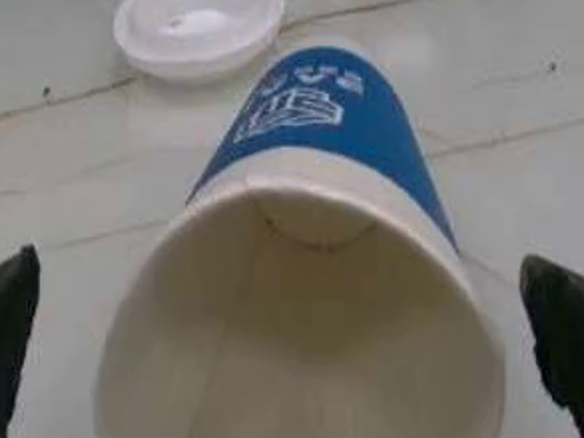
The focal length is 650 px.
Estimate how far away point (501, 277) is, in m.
0.215
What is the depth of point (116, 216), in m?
0.269
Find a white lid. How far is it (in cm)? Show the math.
Pixel: (202, 18)
Opposite edges: (114, 19), (282, 19)
Size in pixels = 282 - 114 = 168 px
Real size ≈ 9.4 cm
Depth = focal length * real size / size in pixels = 650 * 9.4 / 168 = 36.4 cm
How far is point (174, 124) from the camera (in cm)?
30.8
